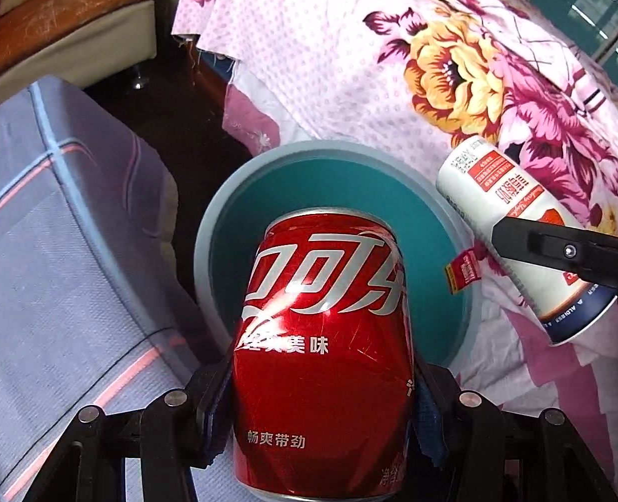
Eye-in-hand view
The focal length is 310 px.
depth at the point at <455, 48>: 20 centimetres
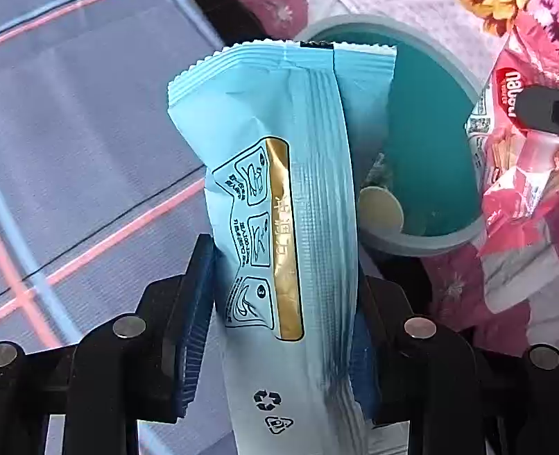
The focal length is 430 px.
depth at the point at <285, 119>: 10 centimetres
